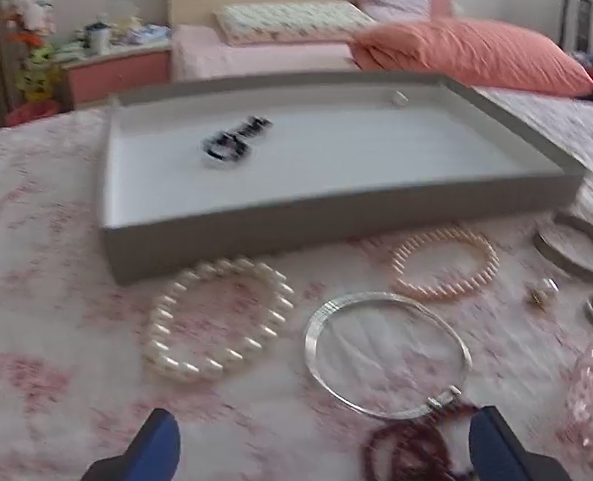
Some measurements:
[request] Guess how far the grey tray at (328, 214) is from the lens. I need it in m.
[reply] Roughly 0.23 metres from the viewpoint.
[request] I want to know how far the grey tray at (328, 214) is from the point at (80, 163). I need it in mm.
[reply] approx 209 millimetres
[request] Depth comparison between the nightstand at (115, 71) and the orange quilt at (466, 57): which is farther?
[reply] The nightstand.
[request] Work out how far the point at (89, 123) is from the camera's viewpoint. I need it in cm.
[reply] 38 centimetres from the camera.
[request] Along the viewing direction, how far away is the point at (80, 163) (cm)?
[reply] Around 32 centimetres.
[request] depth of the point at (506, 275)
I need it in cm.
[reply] It's roughly 23 centimetres from the lens.
